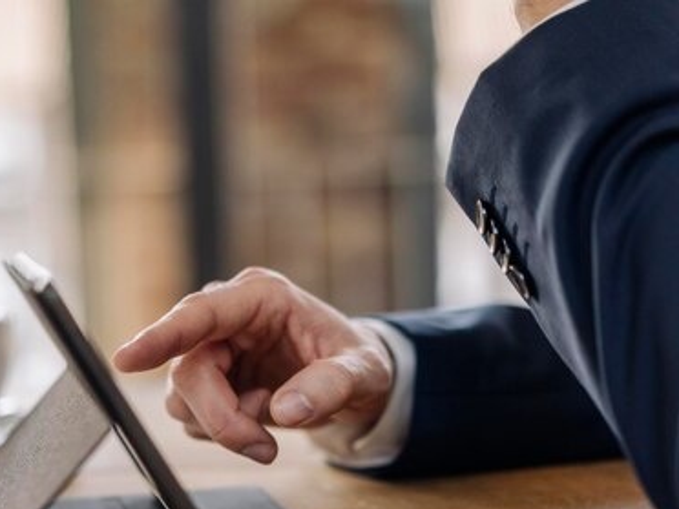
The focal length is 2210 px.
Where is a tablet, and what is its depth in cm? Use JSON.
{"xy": [110, 400], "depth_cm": 107.9}
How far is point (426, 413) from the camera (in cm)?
140.3
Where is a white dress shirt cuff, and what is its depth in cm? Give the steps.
Pixel: (389, 422)
Opposite edges: (351, 467), (407, 338)
Apparent size = √((407 − 351)² + (467 − 338)²) = 141 px
Actual size ≈ 9.1 cm
Depth = focal length × actual size / apparent size = 2210 × 9.1 / 141 = 142.6 cm
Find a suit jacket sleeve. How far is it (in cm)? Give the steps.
Pixel: (491, 396)
Opposite edges: (380, 318), (617, 444)
Apparent size = √((617 − 380)² + (444 − 318)²) = 268 px
Actual size ≈ 17.4 cm
Depth = focal length × actual size / apparent size = 2210 × 17.4 / 268 = 143.5 cm
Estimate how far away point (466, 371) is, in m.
1.441
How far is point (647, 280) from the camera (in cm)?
112.6
